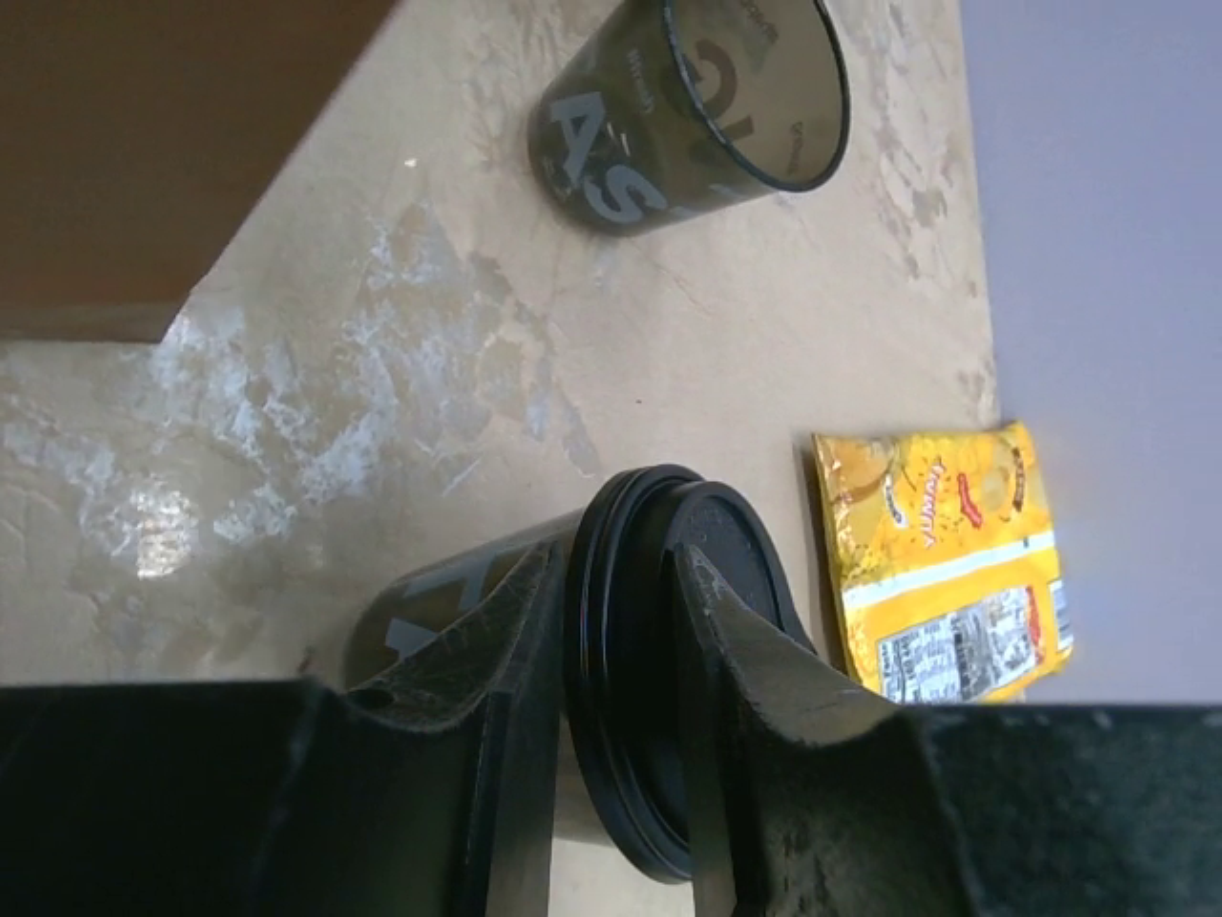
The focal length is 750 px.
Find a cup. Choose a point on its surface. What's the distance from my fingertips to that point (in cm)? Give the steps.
Where the fingertips would meet: at (619, 560), depth ≈ 14.9 cm
Cup: at (697, 106), depth ≈ 21.2 cm
Forward = object depth - fingertip depth = 21.2 - 14.9 = 6.3 cm
Right of the fingertips ≈ 2.2 cm
Down from the fingertips ≈ -12.1 cm
Straight-line distance = √(forward² + right² + down²) = √(6.3² + 2.2² + (-12.1)²) = 13.8 cm
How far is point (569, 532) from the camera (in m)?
0.153
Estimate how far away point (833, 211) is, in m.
0.417
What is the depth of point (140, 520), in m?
0.195
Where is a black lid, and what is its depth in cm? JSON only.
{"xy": [621, 688], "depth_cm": 13.1}
